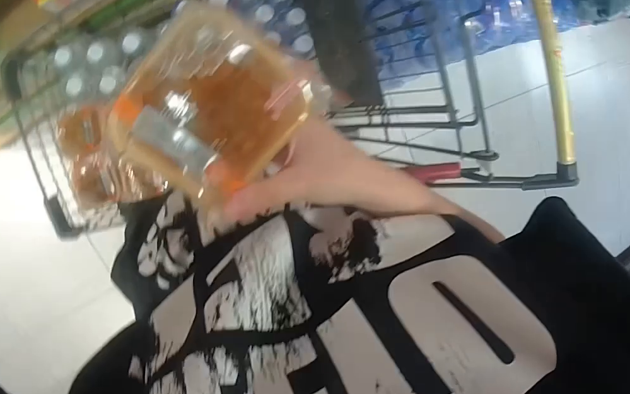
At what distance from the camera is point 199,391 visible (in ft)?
0.590

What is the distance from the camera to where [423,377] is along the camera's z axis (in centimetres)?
18.1

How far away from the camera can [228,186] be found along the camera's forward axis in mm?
223

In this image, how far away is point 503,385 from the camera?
0.159 m

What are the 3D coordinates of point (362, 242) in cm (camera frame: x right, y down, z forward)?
(3.4, 3.2, 27.7)

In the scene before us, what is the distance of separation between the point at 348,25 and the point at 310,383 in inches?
23.08

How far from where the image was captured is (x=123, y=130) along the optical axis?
0.633ft

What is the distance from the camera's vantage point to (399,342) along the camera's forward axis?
0.666ft

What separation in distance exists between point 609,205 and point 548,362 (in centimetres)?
236.9

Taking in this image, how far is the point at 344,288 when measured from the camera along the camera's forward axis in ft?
0.817

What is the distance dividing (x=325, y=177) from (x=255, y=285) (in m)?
0.084

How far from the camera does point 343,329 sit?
0.227 m

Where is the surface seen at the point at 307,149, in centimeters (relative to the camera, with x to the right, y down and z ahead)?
(-0.5, -3.1, 25.1)

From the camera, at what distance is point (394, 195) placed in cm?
27.6

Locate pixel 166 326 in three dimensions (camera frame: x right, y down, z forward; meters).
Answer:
(-0.101, 0.086, 0.240)
